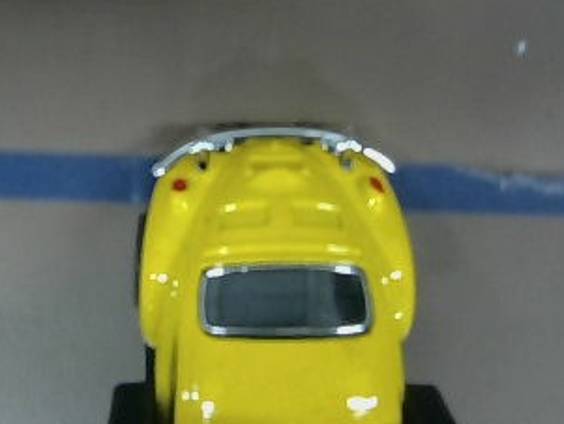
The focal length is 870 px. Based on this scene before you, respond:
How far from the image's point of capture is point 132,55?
0.494 ft

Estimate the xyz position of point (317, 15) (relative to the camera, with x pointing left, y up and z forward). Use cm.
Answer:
(-0.6, 3.4, 14.9)

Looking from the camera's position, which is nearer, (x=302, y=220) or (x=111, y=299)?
(x=302, y=220)

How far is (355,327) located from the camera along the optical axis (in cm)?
13.5

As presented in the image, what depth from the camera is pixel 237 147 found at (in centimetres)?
15.4

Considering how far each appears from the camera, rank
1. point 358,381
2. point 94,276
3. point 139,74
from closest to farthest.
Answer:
point 358,381, point 139,74, point 94,276

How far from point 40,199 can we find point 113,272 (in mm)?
21

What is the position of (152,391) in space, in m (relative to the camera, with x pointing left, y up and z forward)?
(0.021, -0.029, 0.142)

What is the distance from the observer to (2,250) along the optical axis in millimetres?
169

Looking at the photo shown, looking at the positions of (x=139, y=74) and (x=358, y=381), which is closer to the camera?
(x=358, y=381)

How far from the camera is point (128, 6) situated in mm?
146

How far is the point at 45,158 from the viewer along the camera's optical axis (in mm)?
160

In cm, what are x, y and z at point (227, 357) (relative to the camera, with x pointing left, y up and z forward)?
(0.8, -2.1, 13.1)

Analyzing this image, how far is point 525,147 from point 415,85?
2.4cm

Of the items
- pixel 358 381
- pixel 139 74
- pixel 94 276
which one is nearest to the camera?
pixel 358 381

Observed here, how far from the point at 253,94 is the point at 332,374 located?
0.171 ft

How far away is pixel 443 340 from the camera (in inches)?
7.21

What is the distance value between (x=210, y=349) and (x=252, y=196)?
2.6 cm

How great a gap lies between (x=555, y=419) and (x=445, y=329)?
0.034 m

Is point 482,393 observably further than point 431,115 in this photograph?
Yes

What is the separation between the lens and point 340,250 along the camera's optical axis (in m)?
0.138

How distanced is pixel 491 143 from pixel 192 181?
0.184 ft

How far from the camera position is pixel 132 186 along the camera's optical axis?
0.535 ft
